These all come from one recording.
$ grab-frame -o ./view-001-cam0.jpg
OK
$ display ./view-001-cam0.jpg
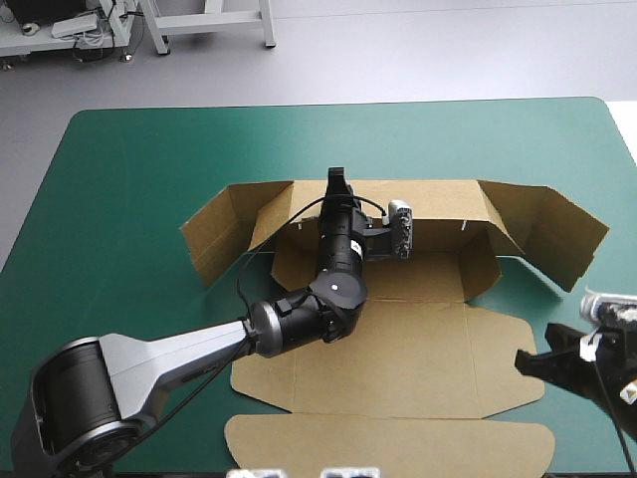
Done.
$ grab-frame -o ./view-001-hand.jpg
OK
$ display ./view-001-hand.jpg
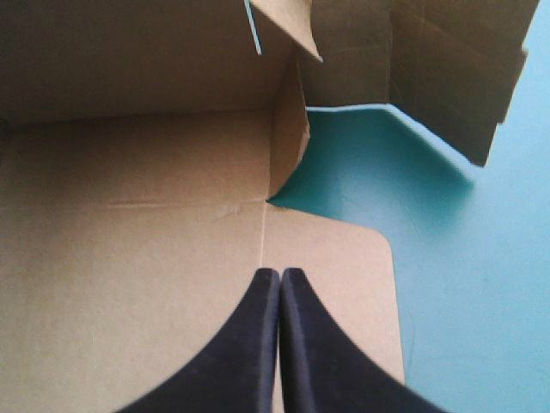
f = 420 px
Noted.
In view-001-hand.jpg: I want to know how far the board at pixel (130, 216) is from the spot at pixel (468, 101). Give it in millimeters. 273 millimeters
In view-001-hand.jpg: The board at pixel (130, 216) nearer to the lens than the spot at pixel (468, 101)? No
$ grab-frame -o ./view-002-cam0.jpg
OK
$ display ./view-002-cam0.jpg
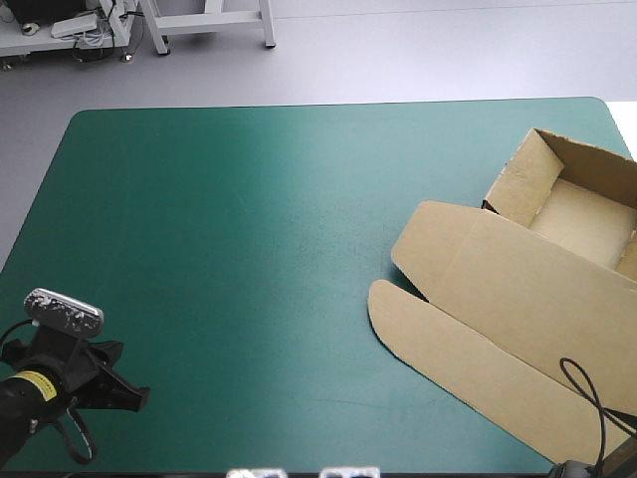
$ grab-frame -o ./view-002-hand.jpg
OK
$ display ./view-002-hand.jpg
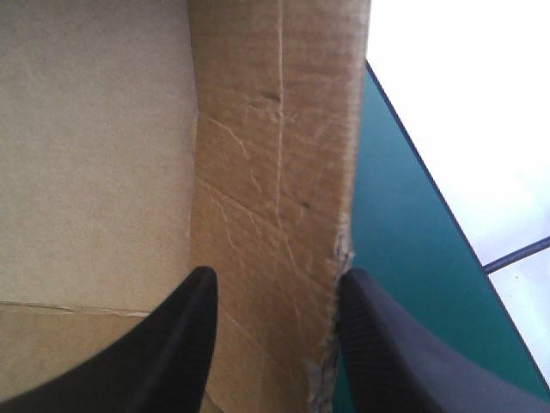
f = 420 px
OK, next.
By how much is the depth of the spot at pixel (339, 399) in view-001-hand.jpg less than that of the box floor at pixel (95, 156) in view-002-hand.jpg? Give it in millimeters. 169 millimeters
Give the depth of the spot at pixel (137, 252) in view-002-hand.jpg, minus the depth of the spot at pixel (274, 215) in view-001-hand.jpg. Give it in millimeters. -96 millimeters
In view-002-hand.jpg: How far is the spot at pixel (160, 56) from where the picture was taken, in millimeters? 223 millimeters
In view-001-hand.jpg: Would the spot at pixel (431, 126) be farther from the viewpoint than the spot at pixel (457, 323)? Yes
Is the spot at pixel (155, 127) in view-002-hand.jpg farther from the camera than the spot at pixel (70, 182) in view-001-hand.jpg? No
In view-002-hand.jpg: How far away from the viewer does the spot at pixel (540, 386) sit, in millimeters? 257 millimeters
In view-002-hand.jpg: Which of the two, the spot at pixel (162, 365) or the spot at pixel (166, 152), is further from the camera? The spot at pixel (166, 152)
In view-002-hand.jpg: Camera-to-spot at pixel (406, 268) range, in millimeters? 247 millimeters
